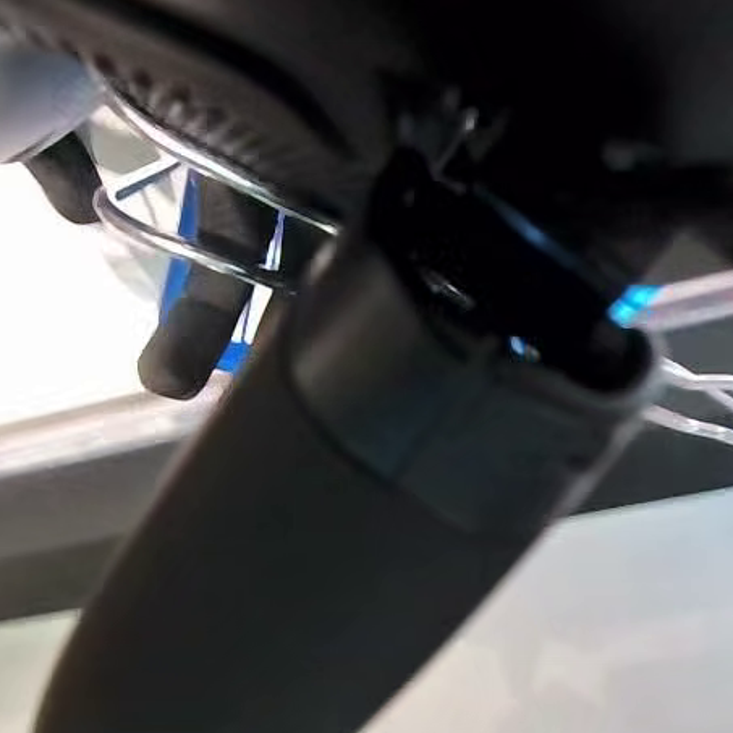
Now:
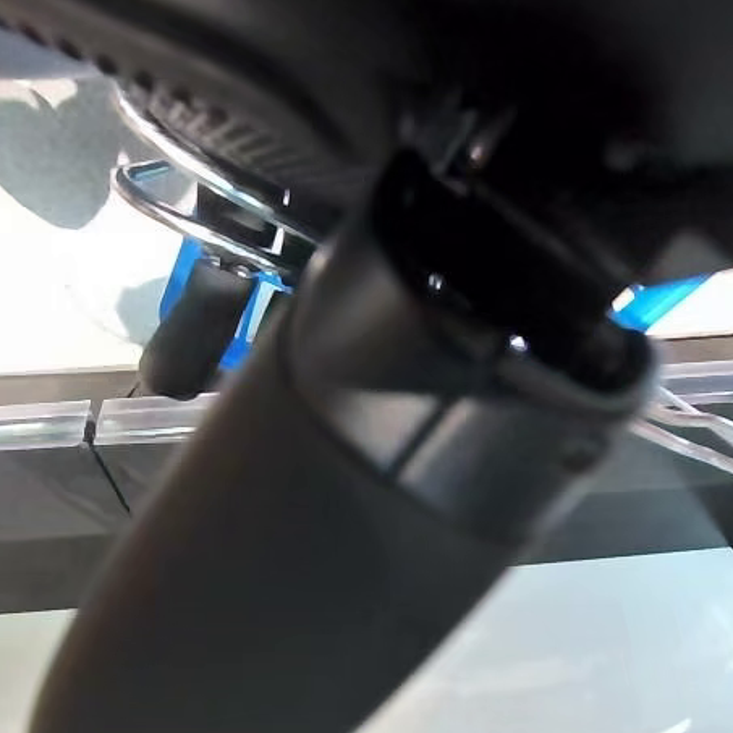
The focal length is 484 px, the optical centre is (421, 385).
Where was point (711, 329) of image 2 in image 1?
out of view
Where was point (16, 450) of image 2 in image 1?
[163, 435]
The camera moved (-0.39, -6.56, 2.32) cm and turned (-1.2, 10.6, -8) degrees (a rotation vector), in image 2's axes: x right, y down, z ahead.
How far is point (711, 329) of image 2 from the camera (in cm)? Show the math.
Match in image 1: out of view, so can't triangulate
Estimated depth ≈ 56.6 cm
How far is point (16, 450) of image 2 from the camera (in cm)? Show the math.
Match in image 1: (163, 435)
Lens distortion: small
Corrected for the turn = (163, 435) rotated by (1.2, -10.6, 8) degrees = (30, 383)
Shift in y = 383 - 450 = -67 px
Pixels from centre = 383 - 385 = -2 px
Depth = (focal length · move down - pixels from centre · move ahead) / shift = (484 · (-6.56) - (-2) · 2.32) / (-67) = (-3175.04 - (-4.64)) / (-67) = -3170.4 / (-67) = 47.3 cm
